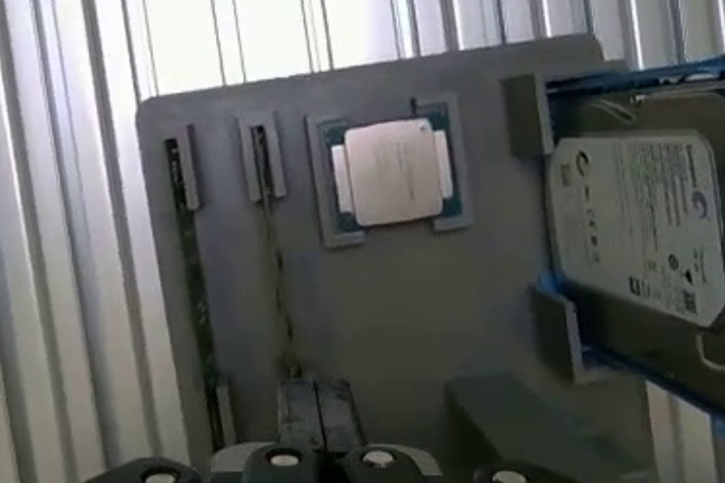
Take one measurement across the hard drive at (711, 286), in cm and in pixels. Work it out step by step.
Physical size ≈ 10.0 cm
Endpoints: (697, 82), (721, 412)
Size in the image = √((721 - 697)² + (412 - 82)²) = 331 px
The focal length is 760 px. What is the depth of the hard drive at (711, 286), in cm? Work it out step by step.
Depth = focal length · physical size / size in the image = 760 · 10.0 / 331 = 23.0 cm
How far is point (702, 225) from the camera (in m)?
0.222
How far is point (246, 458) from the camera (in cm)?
11.2
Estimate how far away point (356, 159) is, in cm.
32.1
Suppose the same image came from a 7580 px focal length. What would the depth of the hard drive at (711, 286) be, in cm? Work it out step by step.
Depth = focal length · physical size / size in the image = 7580 · 10.0 / 331 = 229.0 cm
